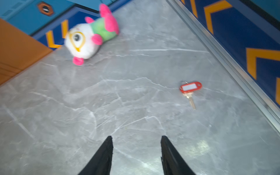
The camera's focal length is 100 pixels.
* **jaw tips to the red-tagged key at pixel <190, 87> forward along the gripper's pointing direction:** 150 mm
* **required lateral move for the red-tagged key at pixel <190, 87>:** right
